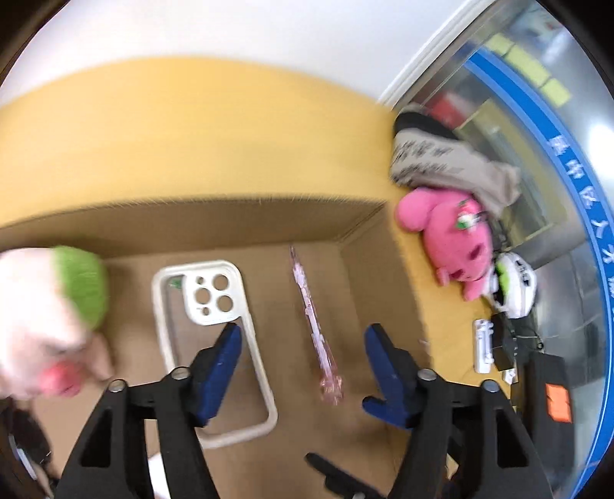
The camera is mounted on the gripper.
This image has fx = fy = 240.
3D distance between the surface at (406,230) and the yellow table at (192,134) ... 35.7 centimeters
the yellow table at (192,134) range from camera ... 25.7 centimeters
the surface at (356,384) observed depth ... 21.6 centimeters
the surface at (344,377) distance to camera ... 21.4 centimeters
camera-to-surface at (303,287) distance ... 22.5 centimeters
